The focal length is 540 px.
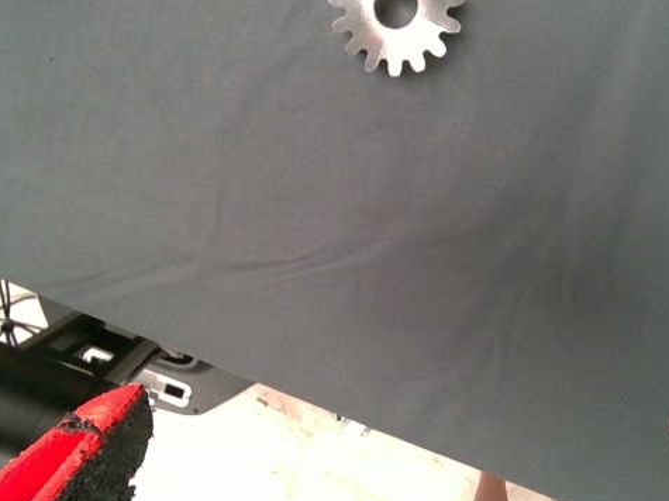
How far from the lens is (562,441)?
1.011 feet

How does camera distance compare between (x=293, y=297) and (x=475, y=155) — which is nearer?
(x=475, y=155)

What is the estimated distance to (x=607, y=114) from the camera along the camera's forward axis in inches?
8.94

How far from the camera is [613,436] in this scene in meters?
0.301

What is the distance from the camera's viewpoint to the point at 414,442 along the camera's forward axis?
32.7 centimetres

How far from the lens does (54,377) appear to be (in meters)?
0.589

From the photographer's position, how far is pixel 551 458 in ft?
1.034

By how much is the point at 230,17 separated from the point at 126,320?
0.179 meters

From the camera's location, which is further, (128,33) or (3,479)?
(128,33)

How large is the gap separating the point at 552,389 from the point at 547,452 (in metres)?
0.049

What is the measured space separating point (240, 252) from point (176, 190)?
0.145ft

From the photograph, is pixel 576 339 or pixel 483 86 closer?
pixel 483 86

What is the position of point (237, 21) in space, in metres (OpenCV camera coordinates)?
(-0.041, -0.098, 0.235)

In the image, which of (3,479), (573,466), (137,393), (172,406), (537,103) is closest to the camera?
(3,479)

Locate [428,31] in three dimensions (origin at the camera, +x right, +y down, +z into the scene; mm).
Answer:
(35, -80, 198)

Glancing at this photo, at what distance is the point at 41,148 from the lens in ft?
0.909

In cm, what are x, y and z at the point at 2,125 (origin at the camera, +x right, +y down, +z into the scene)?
(-16.3, -6.1, 27.5)

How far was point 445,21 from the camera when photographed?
0.195 meters

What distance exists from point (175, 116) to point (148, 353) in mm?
590

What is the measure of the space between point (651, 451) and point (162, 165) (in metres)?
0.314

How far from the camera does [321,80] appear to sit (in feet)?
0.789

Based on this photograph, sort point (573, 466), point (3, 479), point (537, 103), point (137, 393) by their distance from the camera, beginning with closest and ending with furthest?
point (3, 479)
point (137, 393)
point (537, 103)
point (573, 466)

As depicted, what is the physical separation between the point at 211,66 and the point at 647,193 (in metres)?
0.205
